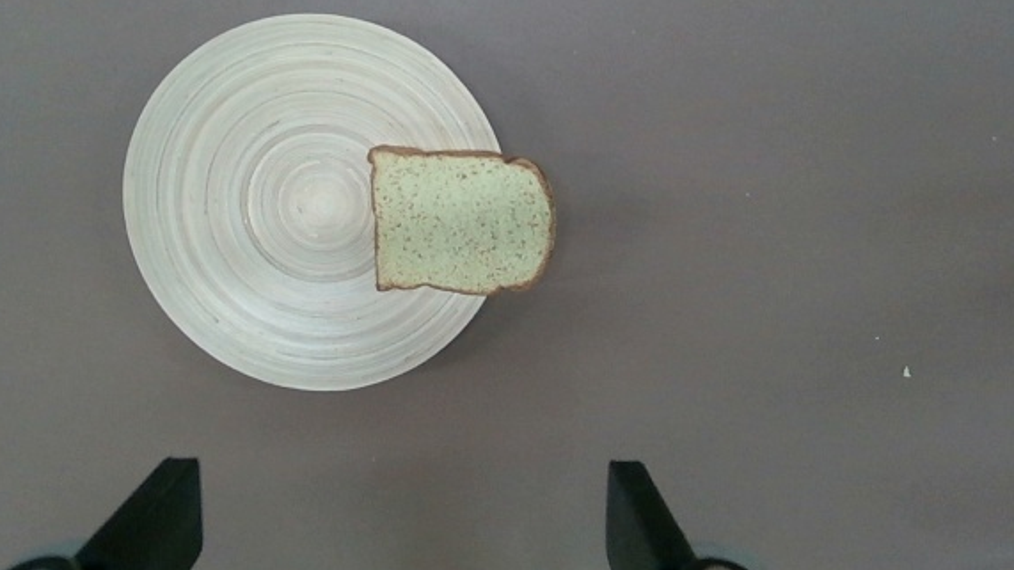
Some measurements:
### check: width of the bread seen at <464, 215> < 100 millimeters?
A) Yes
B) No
B

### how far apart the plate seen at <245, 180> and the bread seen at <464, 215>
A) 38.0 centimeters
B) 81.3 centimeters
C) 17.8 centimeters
C

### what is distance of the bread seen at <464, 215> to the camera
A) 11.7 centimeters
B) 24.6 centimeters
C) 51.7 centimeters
C

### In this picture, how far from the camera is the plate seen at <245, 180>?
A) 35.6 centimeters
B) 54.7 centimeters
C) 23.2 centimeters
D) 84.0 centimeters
B

